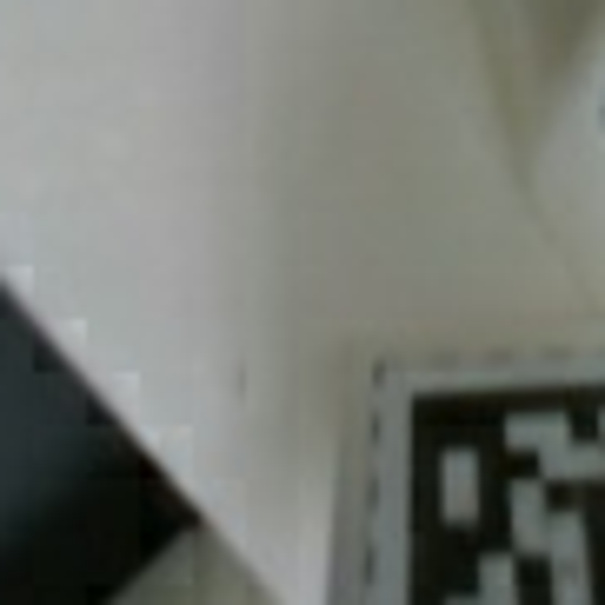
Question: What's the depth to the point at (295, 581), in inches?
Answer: approx. 3.8 inches

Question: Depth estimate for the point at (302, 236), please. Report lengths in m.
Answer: approx. 0.087 metres

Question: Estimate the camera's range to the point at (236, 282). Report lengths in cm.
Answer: approx. 8.8 centimetres

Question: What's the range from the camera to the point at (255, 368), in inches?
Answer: approx. 3.5 inches

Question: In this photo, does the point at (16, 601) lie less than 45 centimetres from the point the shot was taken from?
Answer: yes

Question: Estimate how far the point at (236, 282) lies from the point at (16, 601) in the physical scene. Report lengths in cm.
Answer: approx. 14.2 centimetres

